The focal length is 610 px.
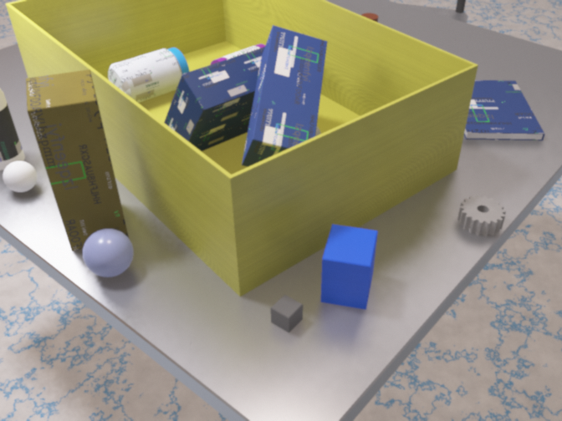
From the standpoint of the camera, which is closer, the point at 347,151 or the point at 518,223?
the point at 347,151

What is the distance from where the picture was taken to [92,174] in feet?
2.352

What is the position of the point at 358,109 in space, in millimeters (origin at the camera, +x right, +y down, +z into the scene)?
(130, -171, 1017)

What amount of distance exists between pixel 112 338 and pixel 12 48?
2.369 ft

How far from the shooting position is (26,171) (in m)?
0.850

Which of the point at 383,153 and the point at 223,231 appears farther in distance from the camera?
the point at 383,153

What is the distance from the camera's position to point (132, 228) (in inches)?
31.78

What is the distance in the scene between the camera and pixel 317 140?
0.658 meters

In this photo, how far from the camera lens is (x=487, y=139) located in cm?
96.4

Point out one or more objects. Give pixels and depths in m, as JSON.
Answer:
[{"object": "ball", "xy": [19, 176], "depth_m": 0.844}, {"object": "block", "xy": [348, 266], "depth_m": 0.653}, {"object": "jar", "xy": [149, 73], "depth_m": 1.023}, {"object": "box", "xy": [75, 154], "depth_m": 0.695}]

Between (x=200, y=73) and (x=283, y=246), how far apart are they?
0.266 m

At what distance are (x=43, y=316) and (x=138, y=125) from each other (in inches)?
41.36

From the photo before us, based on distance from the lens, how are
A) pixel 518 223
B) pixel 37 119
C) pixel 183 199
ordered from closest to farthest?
pixel 37 119
pixel 183 199
pixel 518 223

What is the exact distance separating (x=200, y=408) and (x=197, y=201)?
83.9 cm

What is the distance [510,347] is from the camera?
4.913 feet

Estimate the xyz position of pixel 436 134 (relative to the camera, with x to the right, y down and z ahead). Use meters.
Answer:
(0.211, -0.103, 0.813)

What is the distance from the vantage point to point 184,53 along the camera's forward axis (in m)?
1.212

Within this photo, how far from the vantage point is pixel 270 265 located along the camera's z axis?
0.716 metres
